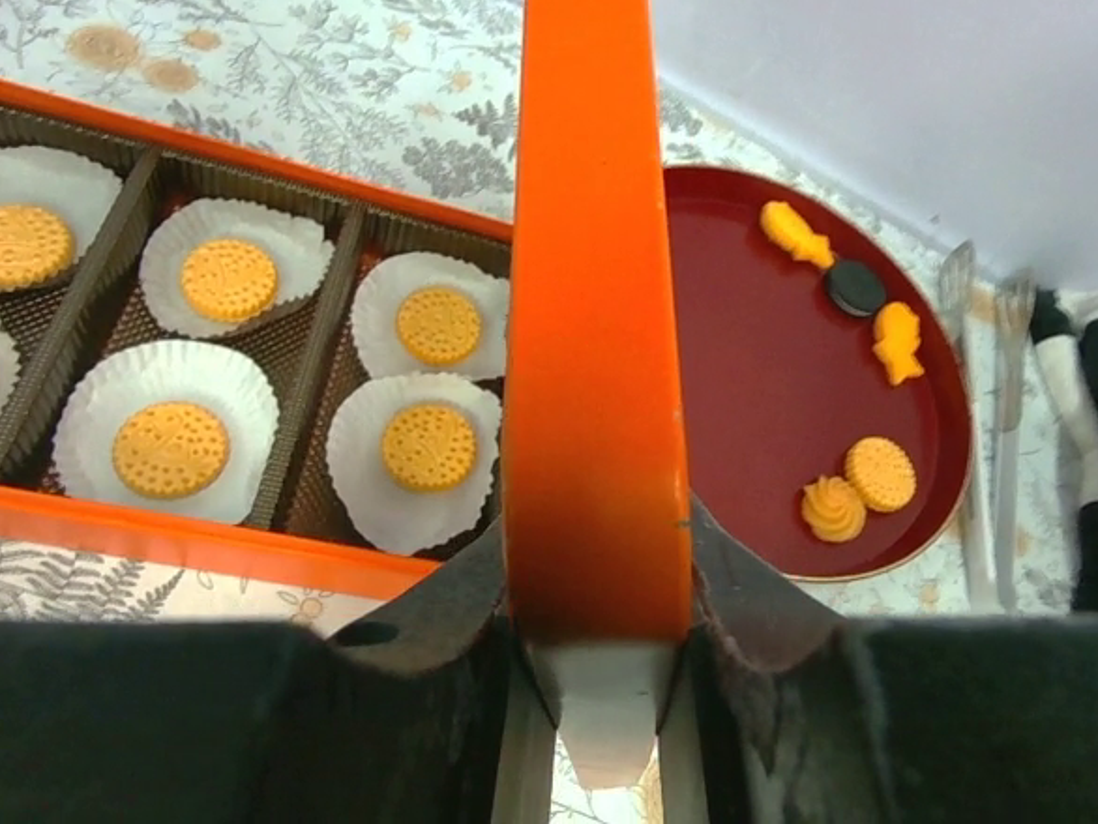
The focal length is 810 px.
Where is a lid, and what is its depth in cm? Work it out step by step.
Location: (596, 298)
Edge pixels: (514, 285), (672, 282)
Span in pixels = √((672 - 514)² + (285 - 282)²) = 158 px
Actual span ≈ 1.8 cm
Distance = focal length × actual span / span in pixels = 810 × 1.8 / 158 = 9.2 cm
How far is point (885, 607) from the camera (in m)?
0.088
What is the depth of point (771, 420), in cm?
51.7
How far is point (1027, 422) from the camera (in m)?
0.601
